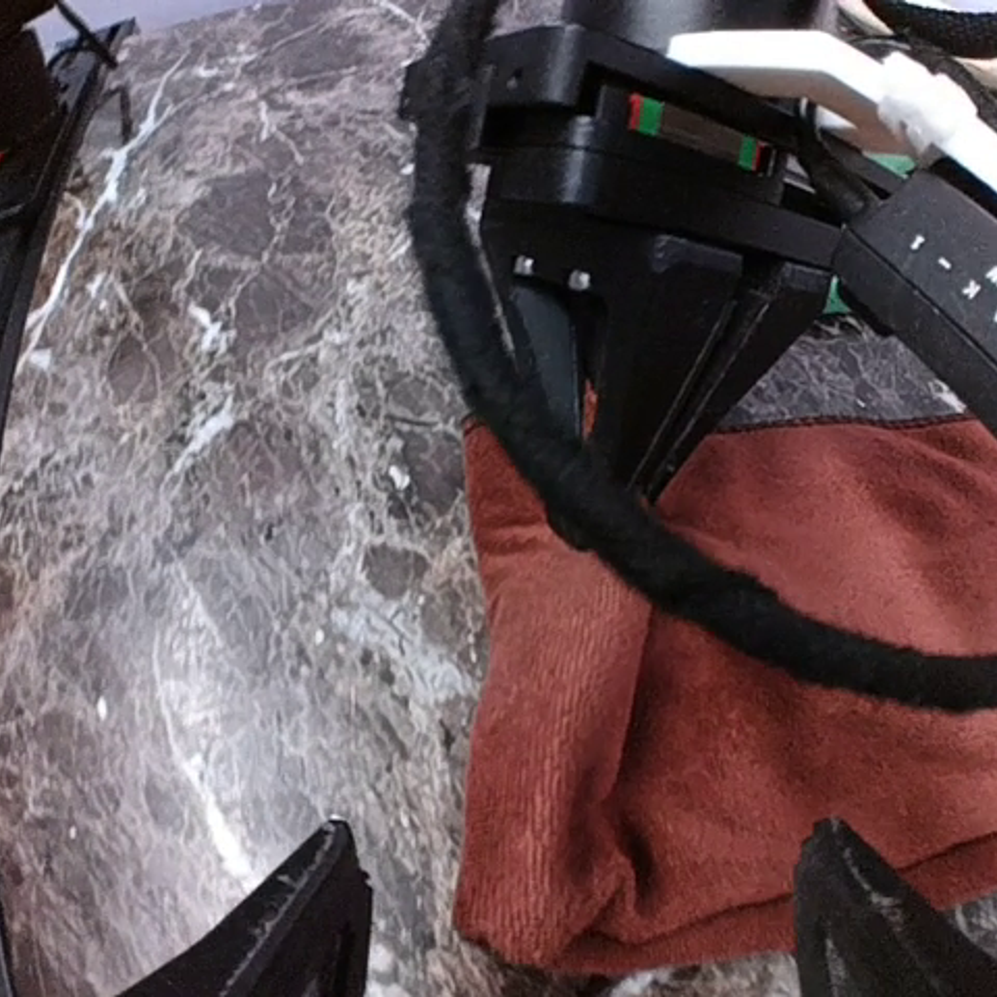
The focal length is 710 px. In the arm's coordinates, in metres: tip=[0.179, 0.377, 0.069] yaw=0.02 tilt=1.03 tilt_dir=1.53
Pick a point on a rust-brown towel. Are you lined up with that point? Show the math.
Rust-brown towel: at (655, 773)
Going straight down, the gripper lands at: (575, 865)
Error right in the picture ≈ 0.019 m
Error up in the picture ≈ 0.022 m
Picture right, in the arm's axes = (cos(yaw), sin(yaw)) = (cos(0.02), sin(0.02)) = (1.000, 0.020)
Picture up, in the arm's axes = (-sin(yaw), cos(yaw)) = (-0.020, 1.000)
Move = error right * picture right + error up * picture up = 0.019 * (1.000, 0.020) + 0.022 * (-0.020, 1.000) = (0.019, 0.022) m
New position = tip + move = (0.179, 0.377) + (0.019, 0.022) = (0.198, 0.399) m
Distance to move = sqrt(0.019^2 + 0.022^2) = 0.029 m
Lined up (within 0.02 m)? 0.029 >= 0.02, so no
